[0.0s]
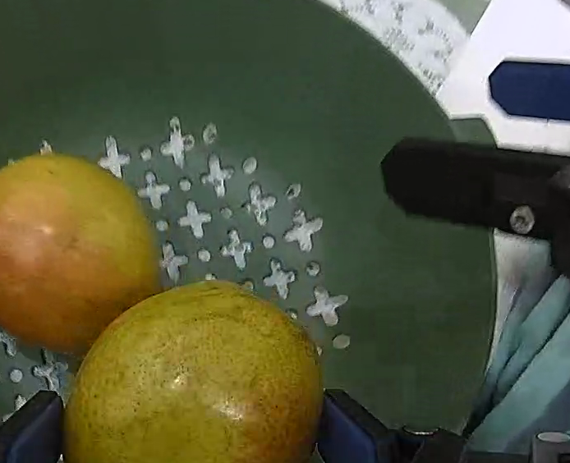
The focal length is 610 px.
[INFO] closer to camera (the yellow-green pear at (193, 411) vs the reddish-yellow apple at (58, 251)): the yellow-green pear
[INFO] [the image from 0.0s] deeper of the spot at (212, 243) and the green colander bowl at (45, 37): the spot at (212, 243)
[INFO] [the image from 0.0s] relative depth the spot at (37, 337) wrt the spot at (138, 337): 4.5 cm
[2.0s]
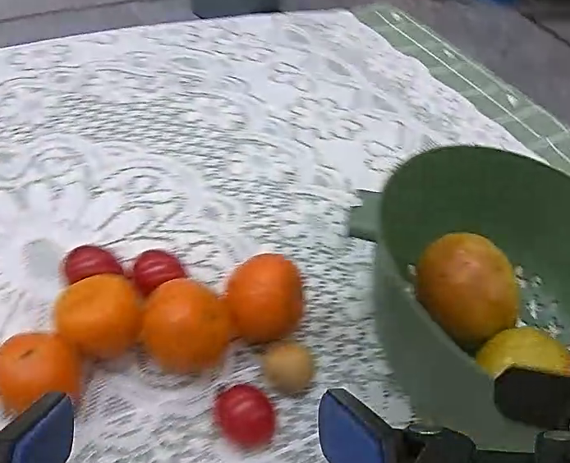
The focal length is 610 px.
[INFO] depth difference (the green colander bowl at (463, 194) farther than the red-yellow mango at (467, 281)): 5.7 cm
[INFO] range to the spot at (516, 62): 187.0 cm
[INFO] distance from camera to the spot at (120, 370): 30.0 cm
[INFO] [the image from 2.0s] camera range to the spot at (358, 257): 39.9 cm
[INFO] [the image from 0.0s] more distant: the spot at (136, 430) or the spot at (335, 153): the spot at (335, 153)
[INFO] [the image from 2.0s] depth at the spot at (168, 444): 27.6 cm
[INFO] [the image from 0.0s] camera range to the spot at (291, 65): 21.5 cm
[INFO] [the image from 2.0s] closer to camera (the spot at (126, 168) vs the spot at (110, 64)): the spot at (126, 168)
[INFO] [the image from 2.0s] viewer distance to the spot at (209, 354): 29.1 cm
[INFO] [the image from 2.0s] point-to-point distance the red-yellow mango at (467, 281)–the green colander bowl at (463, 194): 7.7 cm
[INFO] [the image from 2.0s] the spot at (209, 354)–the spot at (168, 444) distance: 4.8 cm
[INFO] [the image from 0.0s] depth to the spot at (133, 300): 18.3 cm
